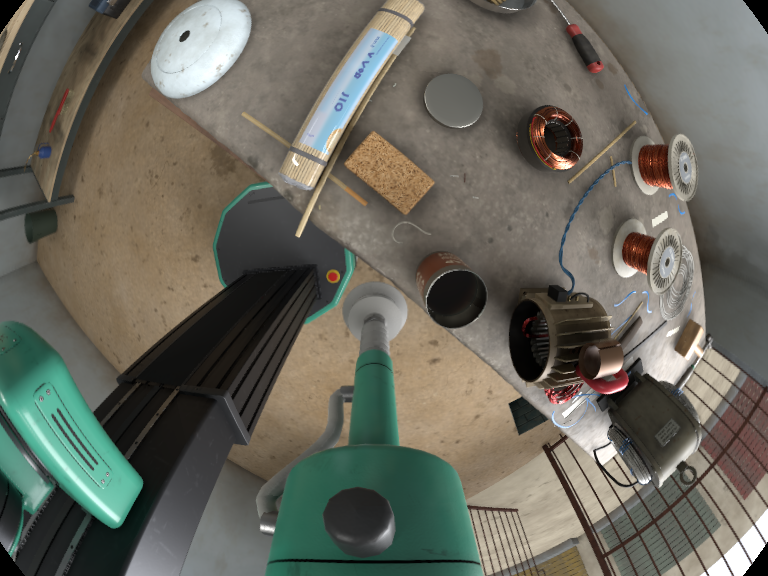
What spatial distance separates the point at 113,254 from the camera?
1.125 metres

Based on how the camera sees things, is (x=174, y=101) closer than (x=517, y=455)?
Yes

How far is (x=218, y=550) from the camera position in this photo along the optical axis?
40.32 inches

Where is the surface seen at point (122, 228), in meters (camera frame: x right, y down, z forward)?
(-1.522, -0.346, 1.078)

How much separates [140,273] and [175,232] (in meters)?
0.414

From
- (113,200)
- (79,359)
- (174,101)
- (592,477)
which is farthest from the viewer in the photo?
(592,477)

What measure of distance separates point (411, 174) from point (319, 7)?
1.090ft

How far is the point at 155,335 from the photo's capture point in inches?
51.78

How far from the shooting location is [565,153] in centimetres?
31.7

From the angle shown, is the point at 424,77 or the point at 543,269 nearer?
the point at 424,77

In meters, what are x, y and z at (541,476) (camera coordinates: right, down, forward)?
(1.524, 1.824, 1.944)

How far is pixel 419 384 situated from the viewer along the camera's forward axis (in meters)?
1.436

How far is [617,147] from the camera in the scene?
1.133 feet

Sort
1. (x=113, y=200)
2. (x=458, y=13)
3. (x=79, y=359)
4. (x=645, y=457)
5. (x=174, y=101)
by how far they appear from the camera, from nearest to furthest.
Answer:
(x=458, y=13) → (x=174, y=101) → (x=645, y=457) → (x=113, y=200) → (x=79, y=359)

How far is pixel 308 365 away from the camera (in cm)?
137.9

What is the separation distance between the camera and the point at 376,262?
0.418 m

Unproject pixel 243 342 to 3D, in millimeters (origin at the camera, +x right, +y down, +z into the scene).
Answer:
(-264, 102, 469)

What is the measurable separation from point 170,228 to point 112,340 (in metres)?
1.187

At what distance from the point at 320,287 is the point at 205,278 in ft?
2.349

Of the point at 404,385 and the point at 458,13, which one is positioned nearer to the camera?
the point at 458,13

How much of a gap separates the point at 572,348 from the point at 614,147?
390 millimetres

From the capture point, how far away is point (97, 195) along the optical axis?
0.989m

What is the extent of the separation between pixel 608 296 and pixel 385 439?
23.61 inches
